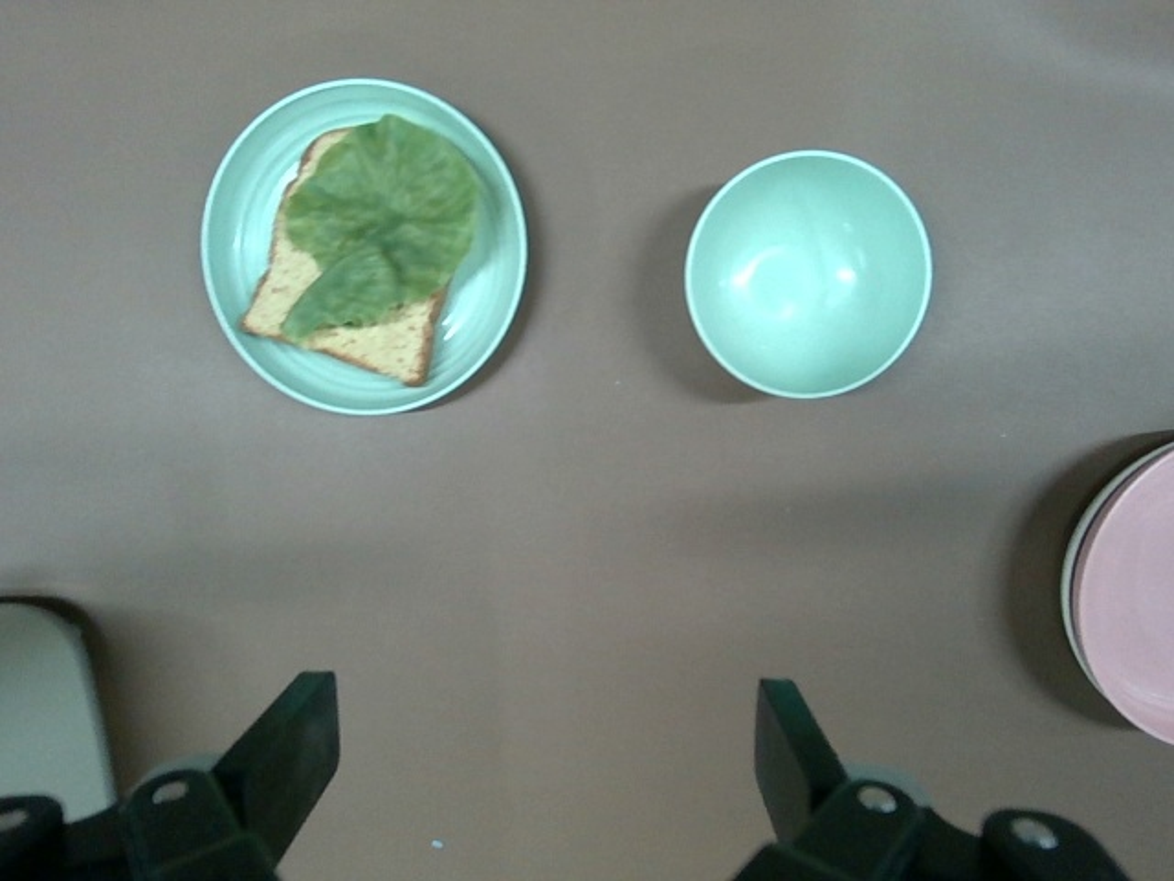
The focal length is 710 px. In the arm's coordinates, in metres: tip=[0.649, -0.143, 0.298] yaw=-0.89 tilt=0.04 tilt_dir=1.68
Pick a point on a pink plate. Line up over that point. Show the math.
Pink plate: at (1123, 586)
Where the gripper would land: (592, 513)
Gap right in the picture: about 0.326 m
Gap up in the picture: about -0.047 m
Picture right, in the arm's axes = (cos(yaw), sin(yaw)) = (cos(-0.89), sin(-0.89)) = (0.629, -0.777)
Picture up, in the arm's axes = (-sin(yaw), cos(yaw)) = (0.777, 0.629)
Move = gap right * picture right + gap up * picture up = 0.326 * (0.629, -0.777) + (-0.047) * (0.777, 0.629) = (0.169, -0.283) m
Target = tip + move = (0.649, -0.143) + (0.169, -0.283) = (0.818, -0.426) m
Length of the move = sqrt(0.169^2 + (-0.283)^2) = 0.330 m
Lined up to begin with (within 0.02 m)? 0.330 >= 0.02, so no
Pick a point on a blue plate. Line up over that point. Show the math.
Blue plate: at (259, 166)
Where the gripper would land: (592, 513)
Gap right in the picture: about -0.200 m
Gap up in the picture: about 0.221 m
Picture right, in the arm's axes = (cos(yaw), sin(yaw)) = (cos(-0.89), sin(-0.89)) = (0.629, -0.777)
Picture up, in the arm's axes = (-sin(yaw), cos(yaw)) = (0.777, 0.629)
Move = gap right * picture right + gap up * picture up = -0.200 * (0.629, -0.777) + 0.221 * (0.777, 0.629) = (0.046, 0.294) m
Target = tip + move = (0.649, -0.143) + (0.046, 0.294) = (0.695, 0.151) m
Length of the move = sqrt(0.046^2 + 0.294^2) = 0.298 m
Lined up to begin with (within 0.02 m)? 0.298 >= 0.02, so no
